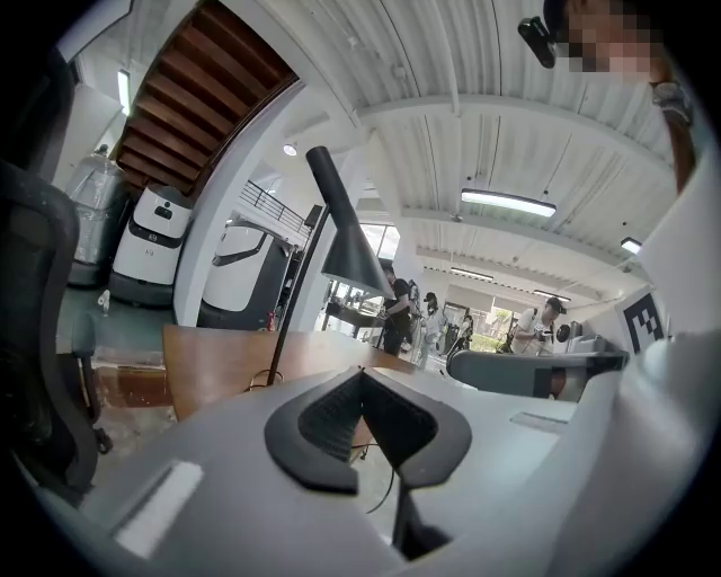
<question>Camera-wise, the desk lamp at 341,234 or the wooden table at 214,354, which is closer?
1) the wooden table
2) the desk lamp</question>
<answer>2)</answer>
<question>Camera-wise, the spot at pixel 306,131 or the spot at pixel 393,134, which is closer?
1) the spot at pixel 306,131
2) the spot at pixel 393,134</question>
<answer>2)</answer>
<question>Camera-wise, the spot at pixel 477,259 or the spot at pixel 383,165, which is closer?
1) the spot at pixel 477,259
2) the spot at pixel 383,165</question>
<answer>2)</answer>
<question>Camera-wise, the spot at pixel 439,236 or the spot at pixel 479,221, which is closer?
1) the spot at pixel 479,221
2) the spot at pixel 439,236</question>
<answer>1)</answer>
